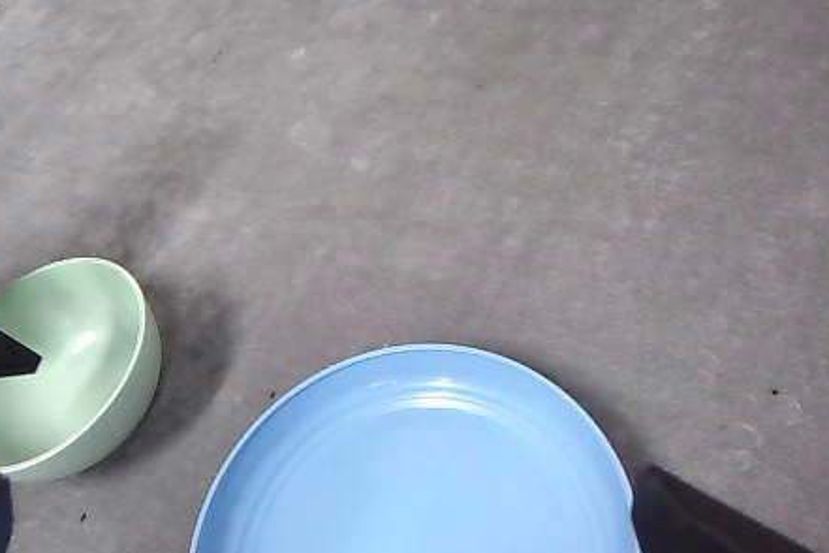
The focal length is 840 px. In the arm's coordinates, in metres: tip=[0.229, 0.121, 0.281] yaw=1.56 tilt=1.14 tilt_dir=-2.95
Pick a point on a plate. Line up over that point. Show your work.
Plate: at (418, 544)
Going straight down, the gripper lands: below the image
Gap right in the image ≈ -0.057 m
Gap up in the image ≈ 0.109 m
Image right, in the arm's axes = (cos(yaw), sin(yaw)) = (cos(1.56), sin(1.56)) = (0.011, 1.000)
Image up, in the arm's axes = (-sin(yaw), cos(yaw)) = (-1.000, 0.011)
Move = gap right · image right + gap up · image up = -0.057 · (0.011, 1.000) + 0.109 · (-1.000, 0.011) = (-0.110, -0.056) m
Target = tip + move = (0.229, 0.121) + (-0.110, -0.056) = (0.119, 0.065) m
Length of the move = √((-0.110)² + (-0.056)²) = 0.123 m
Lined up before the move (within 0.02 m)? 0.123 ≥ 0.02, so no
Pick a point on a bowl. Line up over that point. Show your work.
Bowl: at (61, 363)
Going straight down, the gripper lands: below the image
Gap right in the image ≈ -0.274 m
Gap up in the image ≈ 0.259 m
Image right, in the arm's axes = (cos(yaw), sin(yaw)) = (cos(1.56), sin(1.56)) = (0.011, 1.000)
Image up, in the arm's axes = (-sin(yaw), cos(yaw)) = (-1.000, 0.011)
Move = gap right · image right + gap up · image up = -0.274 · (0.011, 1.000) + 0.259 · (-1.000, 0.011) = (-0.262, -0.271) m
Target = tip + move = (0.229, 0.121) + (-0.262, -0.271) = (-0.033, -0.150) m
Length of the move = √((-0.262)² + (-0.271)²) = 0.377 m
Lined up before the move (within 0.02 m)? 0.377 ≥ 0.02, so no
